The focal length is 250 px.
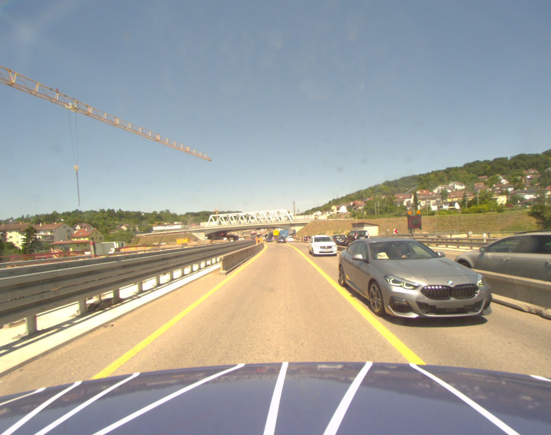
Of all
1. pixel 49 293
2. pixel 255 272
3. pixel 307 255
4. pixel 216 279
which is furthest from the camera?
pixel 307 255

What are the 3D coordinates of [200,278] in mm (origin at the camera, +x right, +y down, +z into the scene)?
(-2976, 2449, 9845)

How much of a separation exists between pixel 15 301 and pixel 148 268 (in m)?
3.53

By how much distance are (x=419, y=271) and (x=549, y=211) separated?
11070cm

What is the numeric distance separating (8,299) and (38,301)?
0.38m

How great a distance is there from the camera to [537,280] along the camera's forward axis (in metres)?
4.78

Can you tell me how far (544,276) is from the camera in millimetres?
4636

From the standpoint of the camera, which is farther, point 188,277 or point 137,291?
point 188,277

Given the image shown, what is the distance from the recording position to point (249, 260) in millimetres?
17382

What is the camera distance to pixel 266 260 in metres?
16.7

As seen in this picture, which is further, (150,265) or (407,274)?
(150,265)

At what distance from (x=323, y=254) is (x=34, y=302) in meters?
17.6

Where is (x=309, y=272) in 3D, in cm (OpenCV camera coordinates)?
(156, 249, 1096)

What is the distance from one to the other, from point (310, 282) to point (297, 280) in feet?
1.84

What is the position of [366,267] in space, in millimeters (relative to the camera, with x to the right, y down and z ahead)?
(2044, 1137, 5401)

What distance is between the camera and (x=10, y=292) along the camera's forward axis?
11.7 ft

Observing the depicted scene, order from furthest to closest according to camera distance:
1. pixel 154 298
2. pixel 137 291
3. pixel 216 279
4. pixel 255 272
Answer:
1. pixel 255 272
2. pixel 216 279
3. pixel 137 291
4. pixel 154 298

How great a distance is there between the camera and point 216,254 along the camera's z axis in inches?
549

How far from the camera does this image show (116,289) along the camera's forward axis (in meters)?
5.75

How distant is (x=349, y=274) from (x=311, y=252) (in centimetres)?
1263

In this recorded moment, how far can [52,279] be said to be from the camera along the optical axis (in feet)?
14.4

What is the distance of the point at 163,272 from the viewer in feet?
25.8
